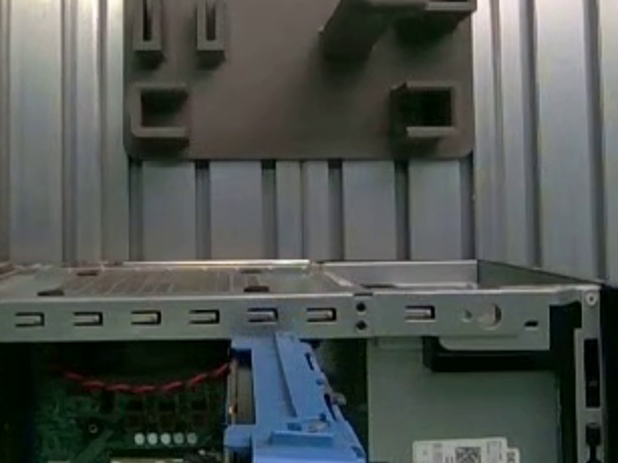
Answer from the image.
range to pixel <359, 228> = 0.479 m
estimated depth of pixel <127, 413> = 0.448 m
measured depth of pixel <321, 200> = 0.477 m
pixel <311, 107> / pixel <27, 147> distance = 0.170 m
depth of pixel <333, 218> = 0.480 m
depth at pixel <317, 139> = 0.470 m
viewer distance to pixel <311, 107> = 0.469 m
